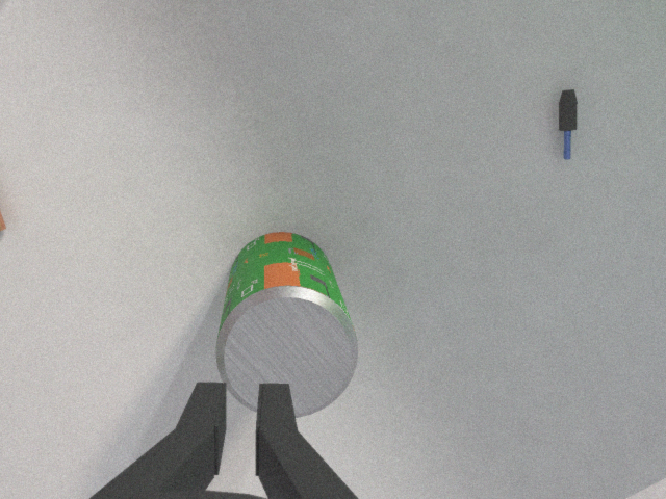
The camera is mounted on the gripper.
dist pixel (660,489) to the plug at pixel (567,119)?
[1] 209 centimeters
[2] 96 centimeters
[3] 142 centimeters
[4] 65 centimeters
3
dist pixel (237,361) to pixel (82,99)?
[1] 19 centimeters
[2] 13 centimeters
1
dist pixel (296,142) to pixel (310,403)?
[1] 16 centimeters
[2] 8 centimeters
1
dist pixel (661,229) to the can at pixel (285,324)?
[1] 12 centimeters
[2] 27 centimeters
[3] 18 centimeters
2
I'd like the distance from the camera to pixel (661,229).
[1] 43 centimeters
[2] 92 centimeters
[3] 63 centimeters
[4] 135 centimeters
1
Please tell me the depth of the plug at pixel (567,119) as seen from the camera.
[1] 23 centimeters
[2] 39 centimeters
2
pixel (660,489) or pixel (237,361) nearer to camera
[1] pixel (660,489)
[2] pixel (237,361)
2
